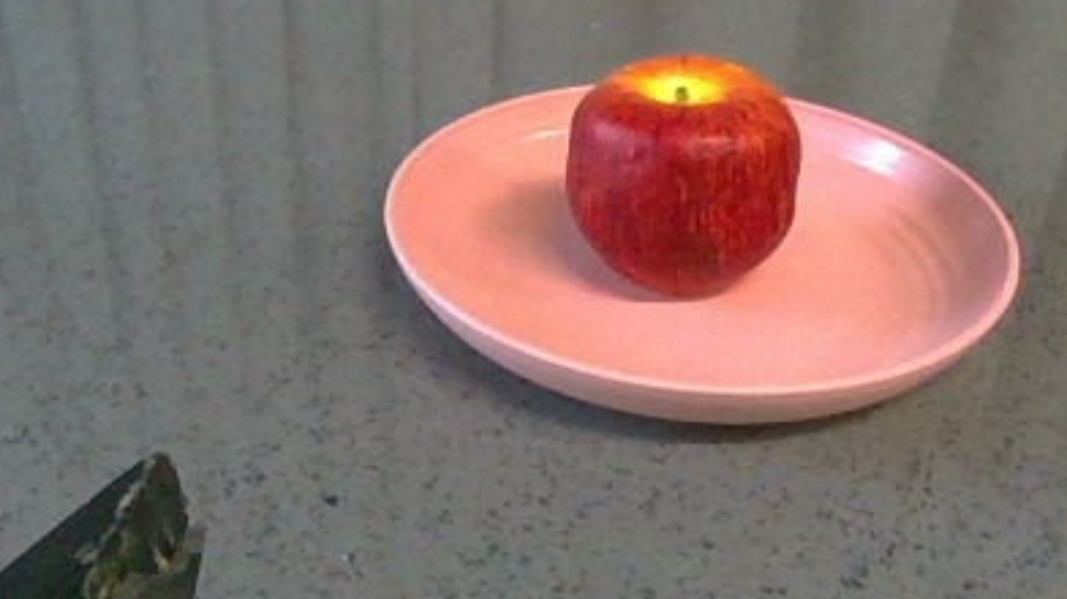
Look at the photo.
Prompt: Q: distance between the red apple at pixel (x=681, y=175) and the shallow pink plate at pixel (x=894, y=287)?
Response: About 9.1 centimeters.

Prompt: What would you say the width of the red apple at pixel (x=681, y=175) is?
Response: About 6.7 centimeters.

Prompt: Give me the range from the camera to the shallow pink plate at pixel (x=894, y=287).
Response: About 34.5 centimeters.

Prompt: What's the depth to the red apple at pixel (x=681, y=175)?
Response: About 30.3 centimeters.

